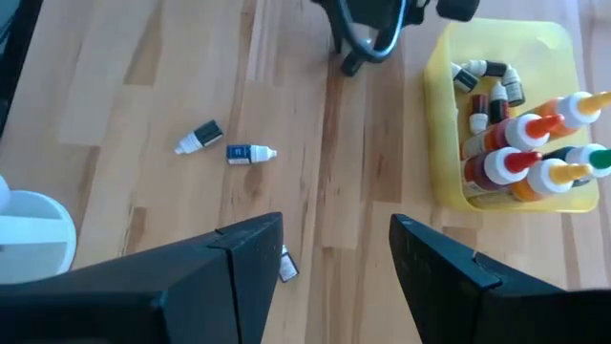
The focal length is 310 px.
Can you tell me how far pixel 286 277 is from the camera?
0.280 metres

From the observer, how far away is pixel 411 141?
13.16 inches

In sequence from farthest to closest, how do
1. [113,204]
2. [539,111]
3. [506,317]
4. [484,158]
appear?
1. [113,204]
2. [539,111]
3. [484,158]
4. [506,317]

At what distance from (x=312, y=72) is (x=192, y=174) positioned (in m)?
0.168

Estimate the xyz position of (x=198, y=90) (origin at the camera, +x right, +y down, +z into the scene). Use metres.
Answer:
(-0.120, -0.088, 0.327)

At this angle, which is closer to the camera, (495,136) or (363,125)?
(495,136)

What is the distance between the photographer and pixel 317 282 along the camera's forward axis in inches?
11.74

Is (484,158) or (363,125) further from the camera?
(363,125)

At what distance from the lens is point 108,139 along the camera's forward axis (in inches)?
12.18

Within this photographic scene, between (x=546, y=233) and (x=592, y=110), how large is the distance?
14.5 centimetres

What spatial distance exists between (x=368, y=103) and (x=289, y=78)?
90 mm

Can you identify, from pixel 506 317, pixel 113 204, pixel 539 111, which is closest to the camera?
pixel 506 317

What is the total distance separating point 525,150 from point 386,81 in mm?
158

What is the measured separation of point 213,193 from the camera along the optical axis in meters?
0.307

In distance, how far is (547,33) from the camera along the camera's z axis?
1.016ft

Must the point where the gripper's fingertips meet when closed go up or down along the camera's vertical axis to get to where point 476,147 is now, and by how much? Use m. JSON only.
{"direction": "up", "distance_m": 0.042}

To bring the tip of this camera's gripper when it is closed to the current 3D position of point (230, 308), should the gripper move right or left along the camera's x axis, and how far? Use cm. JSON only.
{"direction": "left", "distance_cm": 2.6}

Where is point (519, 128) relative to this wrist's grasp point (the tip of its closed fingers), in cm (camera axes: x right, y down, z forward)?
(15.3, -5.3, 13.1)

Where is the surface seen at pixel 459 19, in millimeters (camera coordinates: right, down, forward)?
(126, -130, 261)

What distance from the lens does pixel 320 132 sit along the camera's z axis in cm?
32.8

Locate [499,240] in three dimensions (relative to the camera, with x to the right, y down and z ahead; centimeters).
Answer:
(19.6, 7.0, 32.0)

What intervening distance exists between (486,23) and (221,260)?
1.144 ft

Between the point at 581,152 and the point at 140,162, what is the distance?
1.280 ft

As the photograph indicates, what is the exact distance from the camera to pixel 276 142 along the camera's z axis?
1.057ft

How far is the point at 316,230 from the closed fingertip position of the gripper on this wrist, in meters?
0.202

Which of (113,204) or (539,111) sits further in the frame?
(113,204)

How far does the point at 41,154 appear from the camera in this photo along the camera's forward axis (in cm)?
30.2
